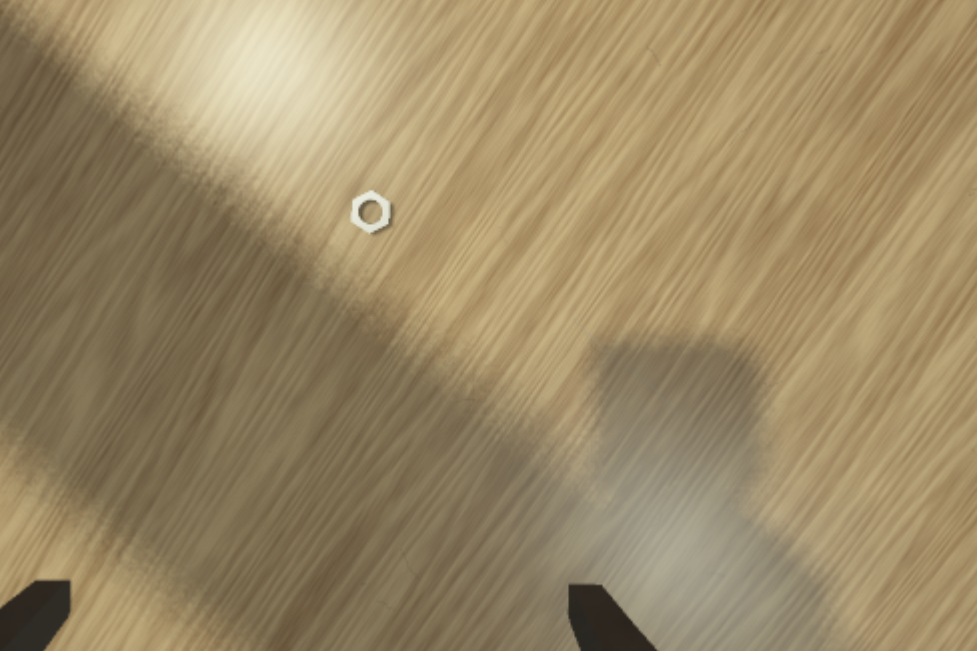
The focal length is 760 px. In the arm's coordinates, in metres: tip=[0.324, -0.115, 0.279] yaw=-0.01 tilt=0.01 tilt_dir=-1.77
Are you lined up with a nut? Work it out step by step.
Nut: pixel (371, 225)
Going straight down, the gripper lands at: (373, 310)
Offset right in the image ~ -0.001 m
Offset up in the image ~ 0.038 m
Image right, in the arm's axes = (cos(yaw), sin(yaw)) = (cos(-0.01), sin(-0.01)) = (1.000, -0.010)
Image up, in the arm's axes = (-sin(yaw), cos(yaw)) = (0.010, 1.000)
Move = offset right * image right + offset up * image up = -0.001 * (1.000, -0.010) + 0.038 * (0.010, 1.000) = (-0.001, 0.038) m
New position = tip + move = (0.324, -0.115) + (-0.001, 0.038) = (0.323, -0.077) m
Distance to move = sqrt((-0.001)**2 + 0.038**2) = 0.038 m
Lined up (within 0.02 m)? 0.038 >= 0.02, so no
